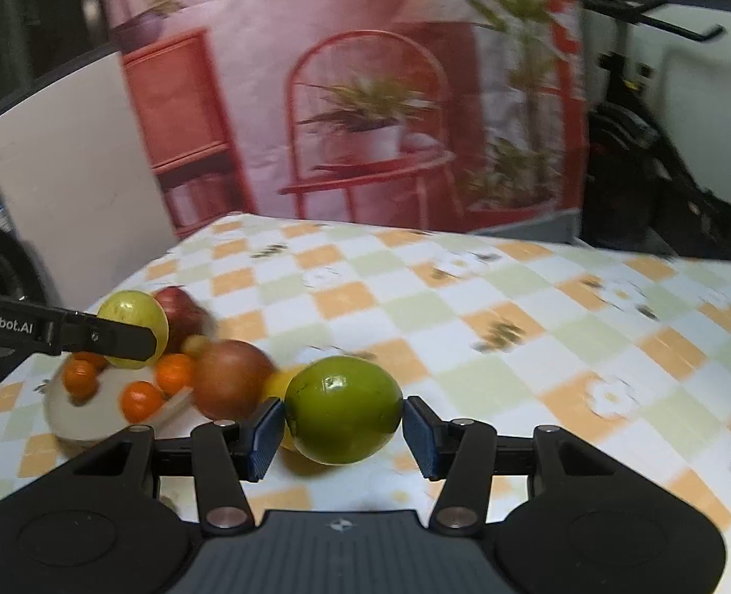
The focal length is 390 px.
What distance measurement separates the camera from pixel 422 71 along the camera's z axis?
0.838 m

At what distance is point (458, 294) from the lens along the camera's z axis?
37.0 centimetres

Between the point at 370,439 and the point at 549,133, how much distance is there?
46.06 inches

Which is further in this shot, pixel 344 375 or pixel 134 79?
pixel 134 79

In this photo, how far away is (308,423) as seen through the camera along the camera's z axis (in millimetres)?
127

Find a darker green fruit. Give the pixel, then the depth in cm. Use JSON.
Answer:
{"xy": [344, 408], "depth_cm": 12.5}

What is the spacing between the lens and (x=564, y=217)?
118.4 cm

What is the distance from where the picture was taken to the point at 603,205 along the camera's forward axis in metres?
1.147

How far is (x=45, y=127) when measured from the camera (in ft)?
2.723

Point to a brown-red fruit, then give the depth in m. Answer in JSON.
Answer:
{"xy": [230, 380], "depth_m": 0.238}

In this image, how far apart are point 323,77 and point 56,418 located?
827 mm

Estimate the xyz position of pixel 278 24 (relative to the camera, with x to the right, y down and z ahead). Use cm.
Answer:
(-17.9, -60.1, 69.3)

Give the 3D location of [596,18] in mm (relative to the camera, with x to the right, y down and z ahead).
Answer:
(762, -899, 854)

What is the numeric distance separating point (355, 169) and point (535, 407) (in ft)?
2.605

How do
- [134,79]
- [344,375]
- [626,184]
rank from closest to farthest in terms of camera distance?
[344,375]
[134,79]
[626,184]

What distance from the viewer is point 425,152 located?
94.7 cm

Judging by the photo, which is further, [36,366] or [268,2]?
[268,2]

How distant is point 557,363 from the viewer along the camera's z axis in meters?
0.272

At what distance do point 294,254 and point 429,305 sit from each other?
21.2cm
